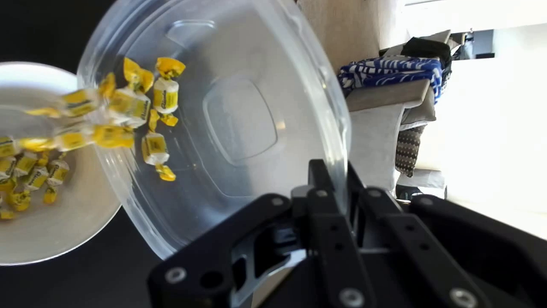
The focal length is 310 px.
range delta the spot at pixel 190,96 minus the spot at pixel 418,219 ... 12.7 centimeters.
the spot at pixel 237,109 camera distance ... 22.5 centimeters.
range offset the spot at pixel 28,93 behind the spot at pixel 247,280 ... 16.5 centimeters.
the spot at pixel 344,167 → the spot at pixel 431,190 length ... 294.4 centimeters.
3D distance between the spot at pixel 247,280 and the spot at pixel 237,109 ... 14.2 centimeters.
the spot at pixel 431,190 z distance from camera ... 274.8 centimeters.
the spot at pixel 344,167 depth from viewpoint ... 15.1 centimeters.
